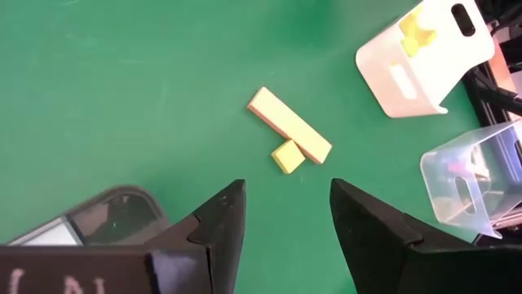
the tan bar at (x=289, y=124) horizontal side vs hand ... right
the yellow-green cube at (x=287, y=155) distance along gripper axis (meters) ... 0.205
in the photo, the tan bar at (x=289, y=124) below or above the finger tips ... above
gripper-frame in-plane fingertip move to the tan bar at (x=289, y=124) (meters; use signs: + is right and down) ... 0.022, 0.027
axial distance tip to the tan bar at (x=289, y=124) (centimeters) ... 22.1
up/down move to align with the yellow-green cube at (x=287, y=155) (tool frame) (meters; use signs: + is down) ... 0.062
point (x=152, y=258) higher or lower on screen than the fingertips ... lower
